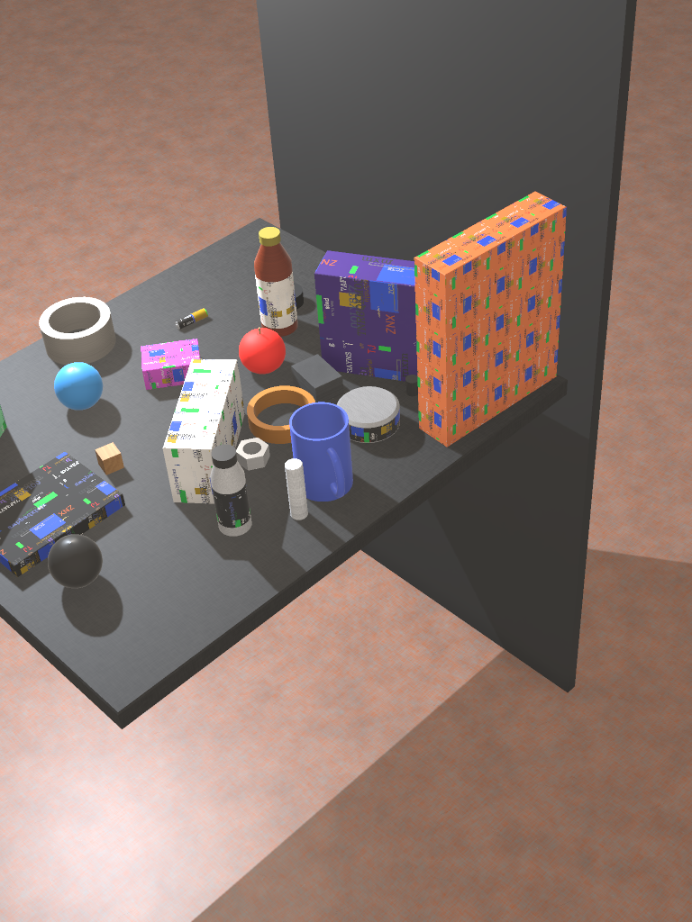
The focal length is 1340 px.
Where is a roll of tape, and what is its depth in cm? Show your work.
Position in the image: (73, 320)
Edge pixels: (43, 339), (112, 322)
Size in the image = sqrt((112 - 43)^2 + (339 - 322)^2) = 71 px
Real size ≈ 10.1 cm
Distance from the camera = focal length * real size / size in the image = 1340 * 10.1 / 71 = 190.6 cm
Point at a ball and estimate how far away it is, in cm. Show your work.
Position in the image: (78, 385)
Edge pixels: (54, 386), (102, 386)
Size in the image = 102 - 54 = 48 px
Real size ≈ 6.4 cm
Distance from the camera = focal length * real size / size in the image = 1340 * 6.4 / 48 = 178.7 cm
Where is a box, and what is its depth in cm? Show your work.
Position in the image: (168, 363)
Edge pixels: (168, 342), (174, 386)
Size in the image = sqrt((174 - 168)^2 + (386 - 342)^2) = 44 px
Real size ≈ 6.7 cm
Distance from the camera = focal length * real size / size in the image = 1340 * 6.7 / 44 = 204.0 cm
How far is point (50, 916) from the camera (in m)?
2.115
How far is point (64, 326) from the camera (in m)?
2.001
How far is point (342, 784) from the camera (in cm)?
226.4
